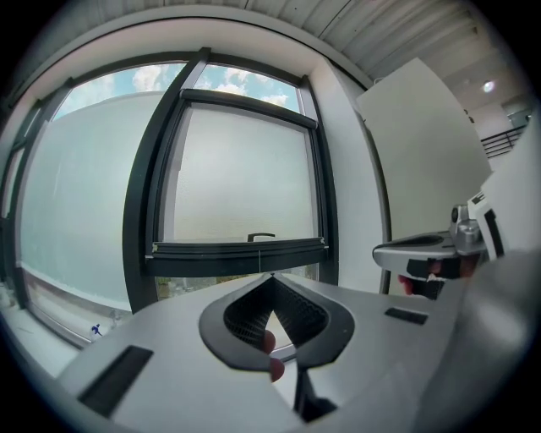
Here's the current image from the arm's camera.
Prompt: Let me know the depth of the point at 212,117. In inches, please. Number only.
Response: 22.4

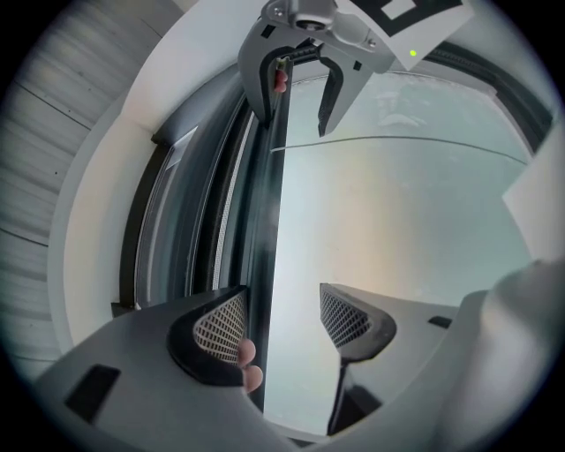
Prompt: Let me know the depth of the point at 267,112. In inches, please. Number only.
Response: 4.5

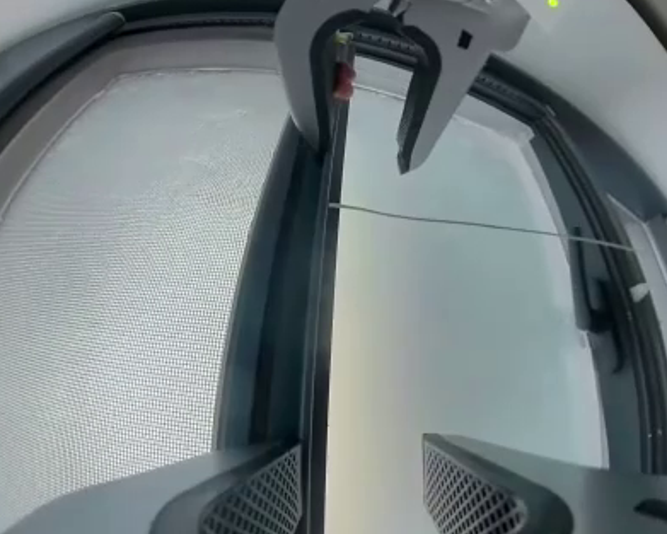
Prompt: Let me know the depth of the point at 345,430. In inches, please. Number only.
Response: 5.9

